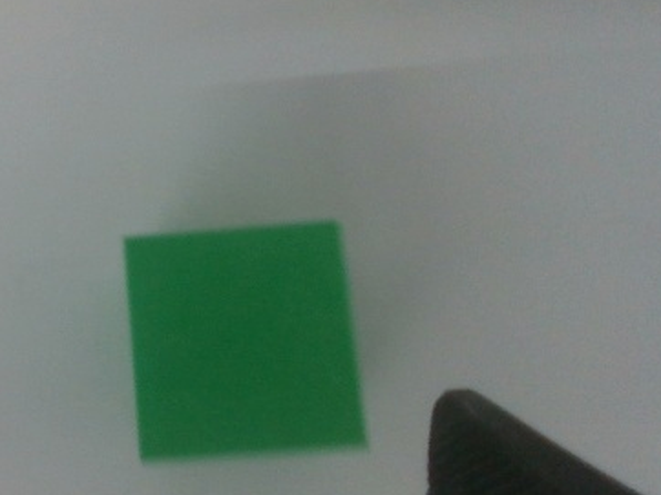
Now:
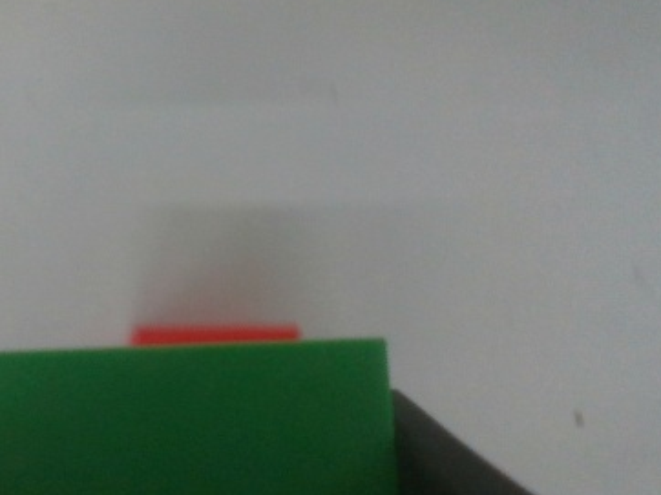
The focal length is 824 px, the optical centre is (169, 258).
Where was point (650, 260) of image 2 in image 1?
out of view
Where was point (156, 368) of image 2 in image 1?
moved
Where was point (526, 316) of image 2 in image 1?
out of view
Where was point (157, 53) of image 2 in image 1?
[365, 485]
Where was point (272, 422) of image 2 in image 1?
moved
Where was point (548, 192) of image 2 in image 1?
out of view
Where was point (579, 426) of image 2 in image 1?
out of view
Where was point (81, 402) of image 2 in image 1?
moved
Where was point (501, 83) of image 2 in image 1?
out of view
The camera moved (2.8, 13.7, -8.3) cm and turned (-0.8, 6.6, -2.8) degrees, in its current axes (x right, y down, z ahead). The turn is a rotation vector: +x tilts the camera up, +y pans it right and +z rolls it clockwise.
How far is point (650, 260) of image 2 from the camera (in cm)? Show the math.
Same point in image 1: out of view, so can't triangulate
Estimated depth ≈ 30.8 cm
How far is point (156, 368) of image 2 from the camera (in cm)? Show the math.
Same point in image 1: it moved, so can't triangulate
Estimated depth ≈ 11.0 cm
